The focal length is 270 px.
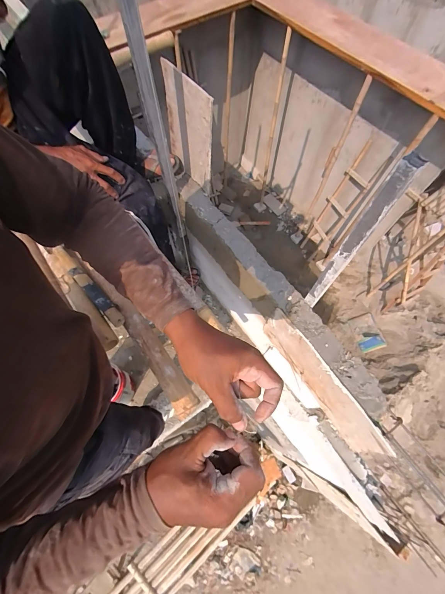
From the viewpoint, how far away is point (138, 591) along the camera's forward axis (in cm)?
182.9

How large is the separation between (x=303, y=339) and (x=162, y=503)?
599 mm

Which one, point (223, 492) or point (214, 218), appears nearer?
point (223, 492)

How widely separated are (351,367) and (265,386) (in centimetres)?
53.5

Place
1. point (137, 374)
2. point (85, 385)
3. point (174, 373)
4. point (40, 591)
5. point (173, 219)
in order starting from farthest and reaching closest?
point (137, 374) > point (173, 219) > point (174, 373) > point (85, 385) > point (40, 591)

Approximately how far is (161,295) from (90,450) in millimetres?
314

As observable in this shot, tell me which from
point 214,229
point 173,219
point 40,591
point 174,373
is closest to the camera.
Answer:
point 40,591

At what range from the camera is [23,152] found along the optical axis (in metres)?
0.281

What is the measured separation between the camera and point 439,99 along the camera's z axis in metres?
2.010

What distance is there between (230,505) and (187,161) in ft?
3.255

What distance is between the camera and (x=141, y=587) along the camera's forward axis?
182.2 cm

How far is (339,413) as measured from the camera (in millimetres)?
821

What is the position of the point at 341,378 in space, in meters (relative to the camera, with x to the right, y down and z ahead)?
(0.321, 0.219, 0.724)

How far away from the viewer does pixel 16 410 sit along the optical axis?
23.1 centimetres

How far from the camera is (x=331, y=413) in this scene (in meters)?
0.871

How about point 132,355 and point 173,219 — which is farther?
point 132,355

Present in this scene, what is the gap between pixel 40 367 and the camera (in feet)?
0.885

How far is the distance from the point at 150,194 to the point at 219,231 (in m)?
0.245

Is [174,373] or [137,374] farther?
[137,374]

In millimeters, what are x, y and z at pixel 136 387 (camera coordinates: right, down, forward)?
(-395, 415, 1229)

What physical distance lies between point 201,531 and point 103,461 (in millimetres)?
1972

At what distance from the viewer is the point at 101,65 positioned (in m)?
0.680

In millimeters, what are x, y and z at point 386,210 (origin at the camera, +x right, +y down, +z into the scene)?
(267, -141, 437)
